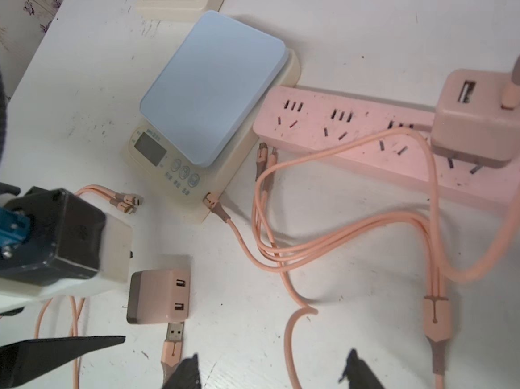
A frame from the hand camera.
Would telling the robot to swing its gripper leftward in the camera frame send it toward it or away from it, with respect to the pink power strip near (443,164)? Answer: Away from it
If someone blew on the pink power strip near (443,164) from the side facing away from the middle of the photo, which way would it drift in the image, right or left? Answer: Left
